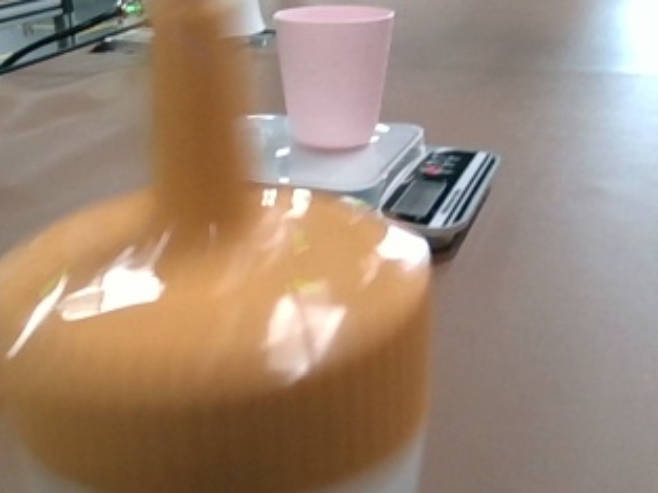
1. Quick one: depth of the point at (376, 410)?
10.6 cm
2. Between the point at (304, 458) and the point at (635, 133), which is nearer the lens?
The point at (304, 458)
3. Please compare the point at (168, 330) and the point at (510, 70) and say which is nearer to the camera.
The point at (168, 330)
